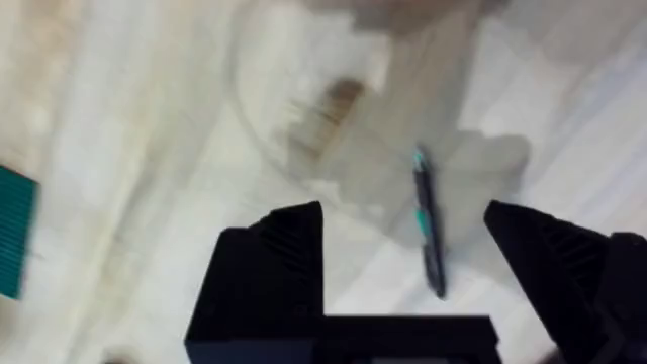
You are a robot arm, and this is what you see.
[request] farther from camera: the black pen @ (x=428, y=235) or the spot at pixel (x=16, y=319)?
[reply] The spot at pixel (x=16, y=319).
[request] Give me the range from the camera to the spot at pixel (x=80, y=52).
[reply] 305 mm.
[request] Depth difference? the spot at pixel (x=131, y=322) vs. the spot at pixel (x=166, y=49).
[reply] 114 mm.
[request] How far away from the viewer does the spot at pixel (x=16, y=306) sit?
[reply] 424 mm.
